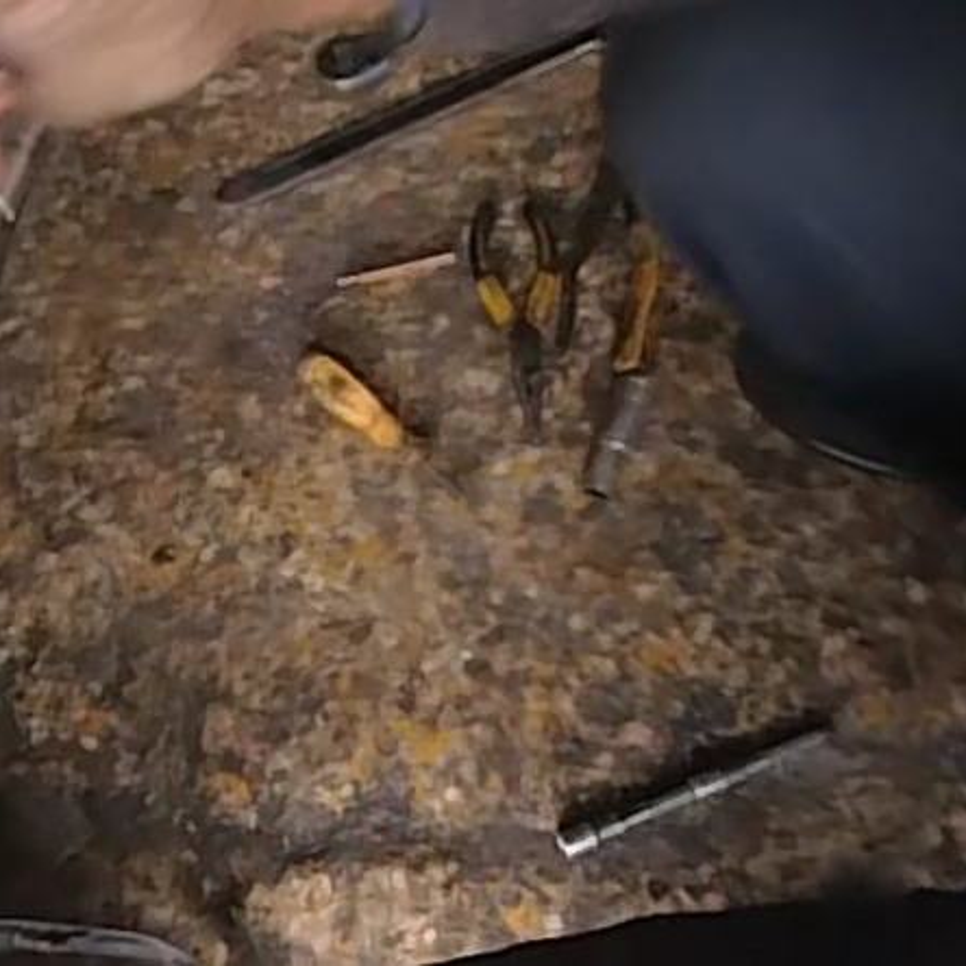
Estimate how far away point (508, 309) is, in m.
0.783
